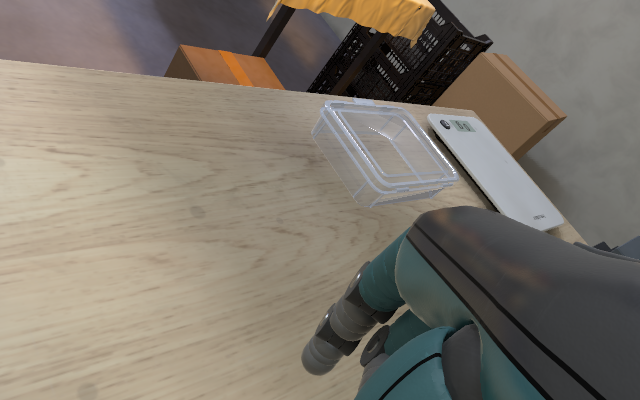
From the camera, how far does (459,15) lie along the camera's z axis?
106.38 inches

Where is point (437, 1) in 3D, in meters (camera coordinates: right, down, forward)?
(0.510, -0.861, 2.288)

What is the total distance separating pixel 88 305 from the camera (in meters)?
0.301

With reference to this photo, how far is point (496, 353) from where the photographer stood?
2.98 inches

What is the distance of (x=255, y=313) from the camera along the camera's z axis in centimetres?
36.6

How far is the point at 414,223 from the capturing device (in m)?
0.138

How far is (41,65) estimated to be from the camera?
0.404 metres

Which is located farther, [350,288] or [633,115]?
[633,115]

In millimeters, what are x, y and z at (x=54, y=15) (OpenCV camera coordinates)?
(-921, -640, 1831)

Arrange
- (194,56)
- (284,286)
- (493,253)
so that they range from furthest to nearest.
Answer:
(194,56) → (284,286) → (493,253)

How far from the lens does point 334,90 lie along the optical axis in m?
2.046

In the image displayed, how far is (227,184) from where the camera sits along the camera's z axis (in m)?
0.437

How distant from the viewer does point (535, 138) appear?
6.662 ft

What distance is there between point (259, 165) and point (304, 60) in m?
2.376

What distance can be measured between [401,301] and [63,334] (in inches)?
8.09

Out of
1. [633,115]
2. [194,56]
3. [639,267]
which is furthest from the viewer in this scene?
[633,115]

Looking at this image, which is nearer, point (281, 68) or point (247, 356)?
point (247, 356)

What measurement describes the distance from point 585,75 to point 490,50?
0.471m

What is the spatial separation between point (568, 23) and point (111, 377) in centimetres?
256.7

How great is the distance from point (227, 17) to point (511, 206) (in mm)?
2185

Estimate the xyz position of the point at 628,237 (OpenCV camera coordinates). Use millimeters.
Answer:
(1324, 161, 2264)

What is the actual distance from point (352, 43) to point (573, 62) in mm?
1001

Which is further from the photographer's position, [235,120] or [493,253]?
[235,120]
